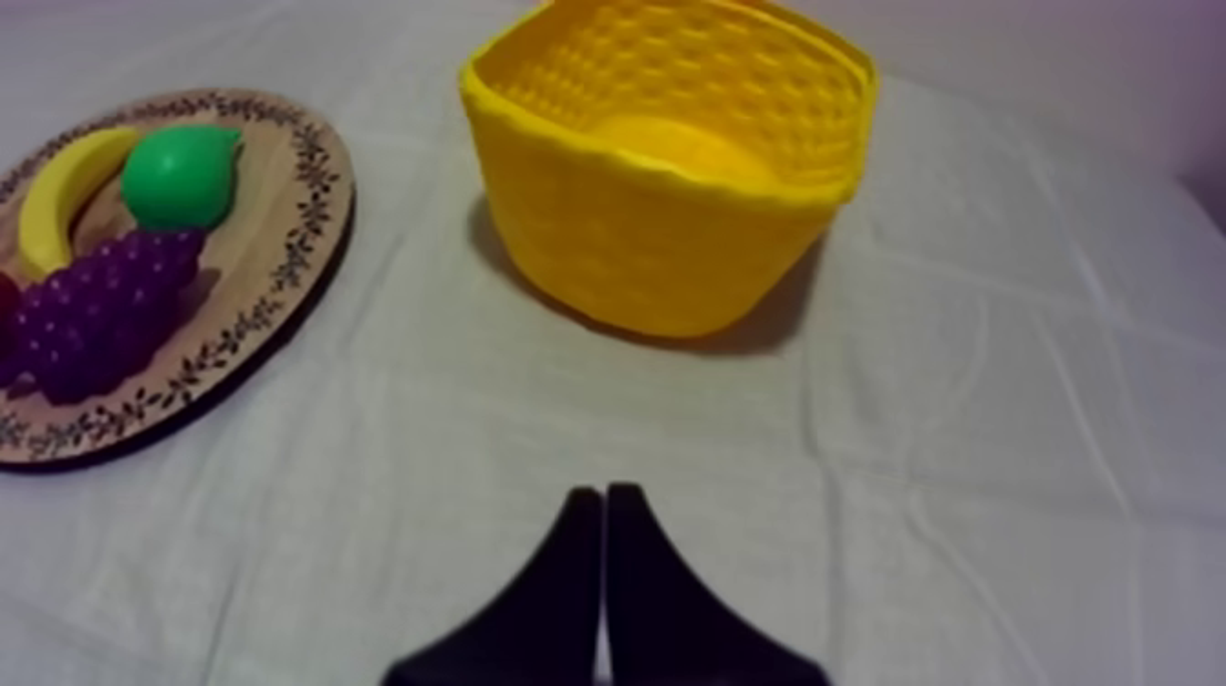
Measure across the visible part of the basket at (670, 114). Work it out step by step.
Physical size ≈ 16.4 cm
Edge pixels: (482, 168), (860, 168)
Size in the image = 860 − 482 = 378 px
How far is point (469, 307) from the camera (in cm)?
33.9
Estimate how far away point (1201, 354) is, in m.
0.421
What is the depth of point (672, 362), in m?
0.335
